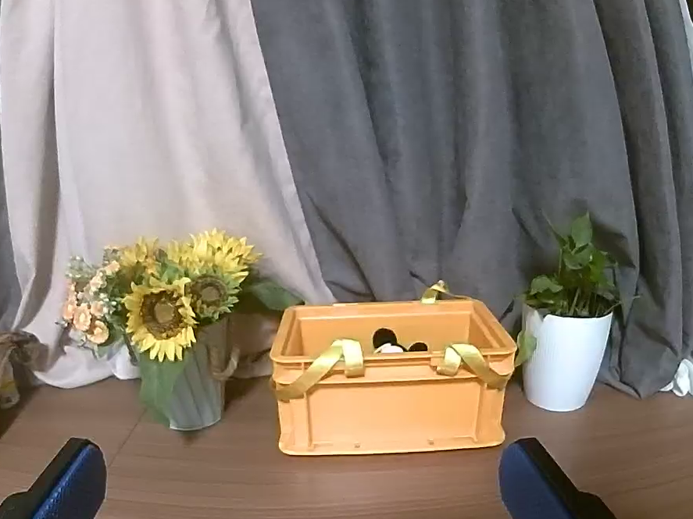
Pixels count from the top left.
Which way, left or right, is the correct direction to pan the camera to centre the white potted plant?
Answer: right
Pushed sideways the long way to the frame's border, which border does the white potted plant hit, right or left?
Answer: left
